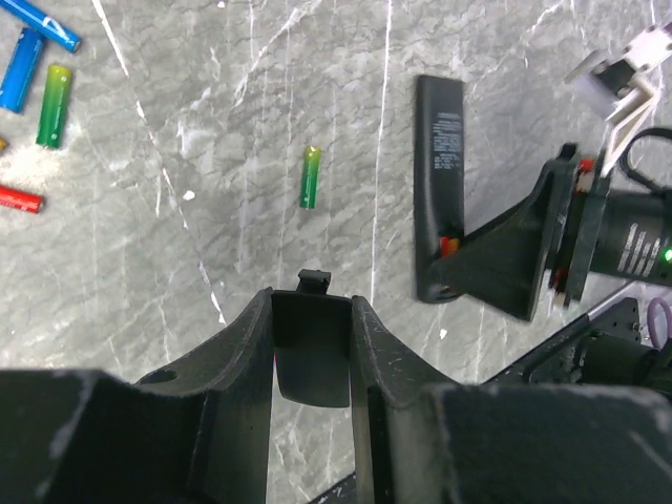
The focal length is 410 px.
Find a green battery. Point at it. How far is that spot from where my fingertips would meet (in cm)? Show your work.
Where the fingertips would meet: at (318, 303), depth ≈ 14.9 cm
Green battery: at (59, 78), depth ≈ 21.6 cm
Forward = object depth − fingertip depth = 21.6 − 14.9 = 6.7 cm
Right of the fingertips ≈ -14.1 cm
Down from the fingertips ≈ -11.2 cm
Distance = √(forward² + right² + down²) = √(6.7² + (-14.1)² + (-11.2)²) = 19.2 cm
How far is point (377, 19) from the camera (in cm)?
30.7
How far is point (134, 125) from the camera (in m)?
0.24
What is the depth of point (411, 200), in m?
0.34
